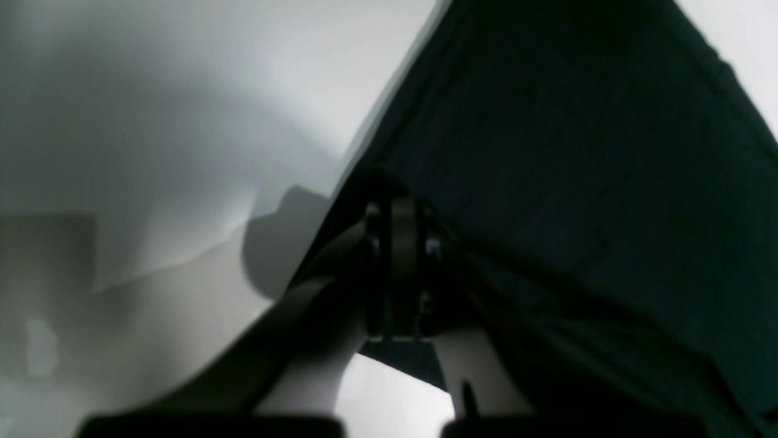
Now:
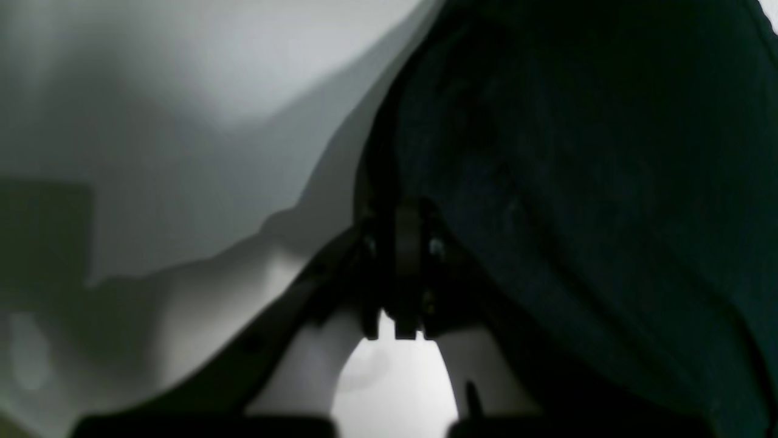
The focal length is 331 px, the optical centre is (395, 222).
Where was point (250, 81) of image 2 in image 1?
[169, 243]
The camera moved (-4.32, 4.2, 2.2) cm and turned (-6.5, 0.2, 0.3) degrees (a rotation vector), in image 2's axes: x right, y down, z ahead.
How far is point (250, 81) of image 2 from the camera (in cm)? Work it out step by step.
Match in image 1: (169, 243)
Lens distortion: small
With the camera's turn undone = (169, 243) rotated by (6.5, -0.2, -0.3) degrees = (168, 207)
Disparity in y = 207 - 81 = 126 px
Pixels from centre = 207 - 222 = -15 px
Depth = (focal length · move down - pixels from centre · move ahead) / disparity = (331 · 4.2 - (-15) · 2.2) / 126 = (1390.2 - (-33)) / 126 = 1423.2 / 126 = 11.3 cm
